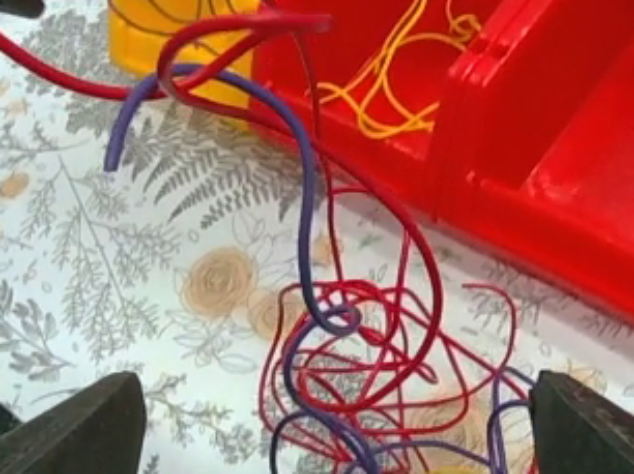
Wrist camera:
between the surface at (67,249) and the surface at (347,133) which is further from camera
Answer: The surface at (67,249).
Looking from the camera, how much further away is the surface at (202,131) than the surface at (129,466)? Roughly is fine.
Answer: Approximately 34cm.
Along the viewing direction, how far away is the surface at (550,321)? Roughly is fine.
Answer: Approximately 34cm.
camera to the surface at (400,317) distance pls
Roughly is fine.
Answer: Approximately 37cm.
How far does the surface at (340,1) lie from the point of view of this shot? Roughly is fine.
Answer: Approximately 42cm.
